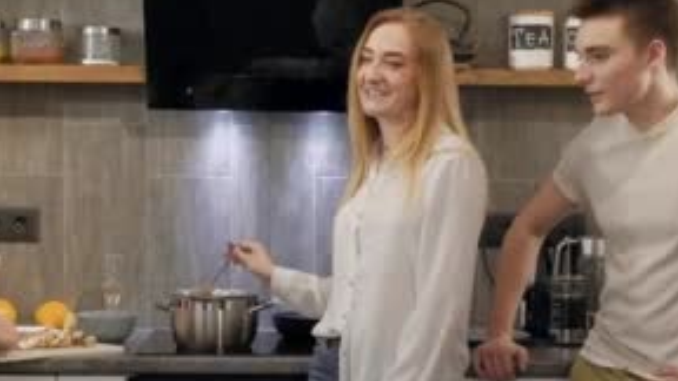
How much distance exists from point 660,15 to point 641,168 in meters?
0.30

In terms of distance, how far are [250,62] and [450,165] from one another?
98cm

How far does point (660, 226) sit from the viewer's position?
11.8 feet

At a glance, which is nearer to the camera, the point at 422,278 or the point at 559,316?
the point at 422,278

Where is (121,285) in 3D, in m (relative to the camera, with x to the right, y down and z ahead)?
(-0.54, 0.24, 4.66)

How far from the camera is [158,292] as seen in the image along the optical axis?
4.68 meters

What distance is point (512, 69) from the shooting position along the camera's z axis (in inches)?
176

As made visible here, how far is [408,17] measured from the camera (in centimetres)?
358

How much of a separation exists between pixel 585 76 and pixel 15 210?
1661 mm

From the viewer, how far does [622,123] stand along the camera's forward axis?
148 inches

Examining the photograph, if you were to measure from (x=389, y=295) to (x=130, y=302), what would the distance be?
135cm

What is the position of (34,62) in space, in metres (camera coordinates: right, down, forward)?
(-0.73, -0.31, 4.53)

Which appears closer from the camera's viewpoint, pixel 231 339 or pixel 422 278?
pixel 422 278

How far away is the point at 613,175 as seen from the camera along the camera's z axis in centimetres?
372

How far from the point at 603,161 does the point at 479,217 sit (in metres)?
0.38

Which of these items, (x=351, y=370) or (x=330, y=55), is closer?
(x=351, y=370)

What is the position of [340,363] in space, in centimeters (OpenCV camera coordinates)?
(0, 33, 360)

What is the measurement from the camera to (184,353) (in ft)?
13.4

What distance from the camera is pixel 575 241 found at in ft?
14.4

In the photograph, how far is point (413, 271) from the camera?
348cm

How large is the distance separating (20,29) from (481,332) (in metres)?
1.32
